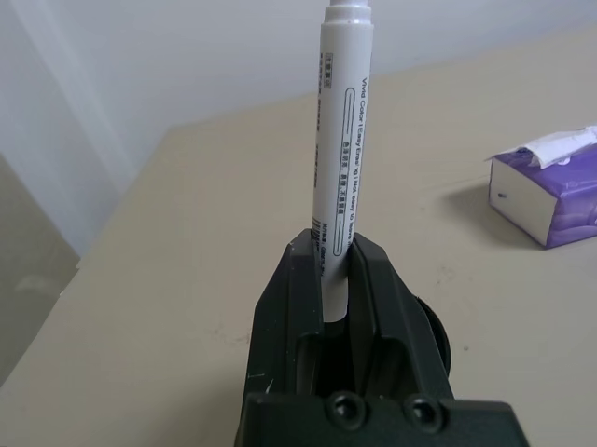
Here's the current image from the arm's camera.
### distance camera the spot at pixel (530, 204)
34 centimeters

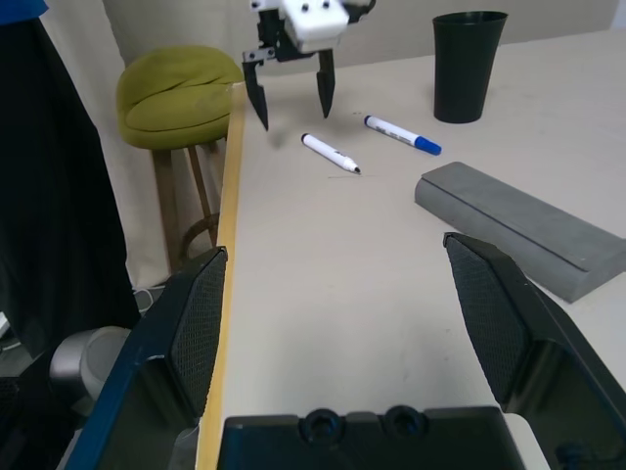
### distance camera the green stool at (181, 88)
102 centimeters

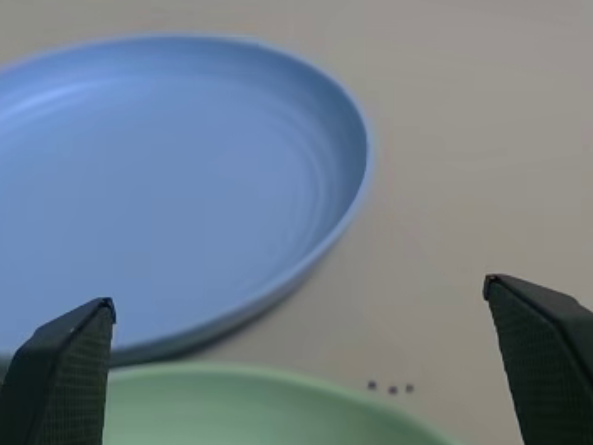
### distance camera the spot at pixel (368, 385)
19 centimeters

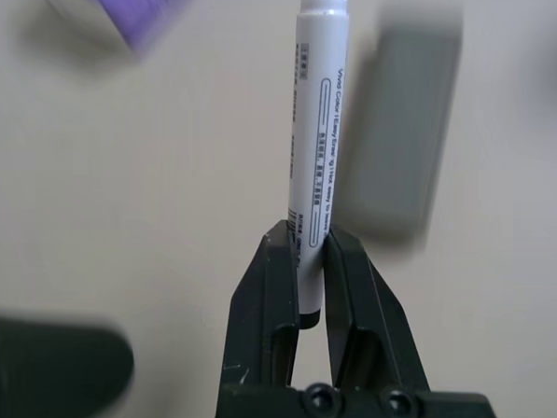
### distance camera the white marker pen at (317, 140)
10 centimeters

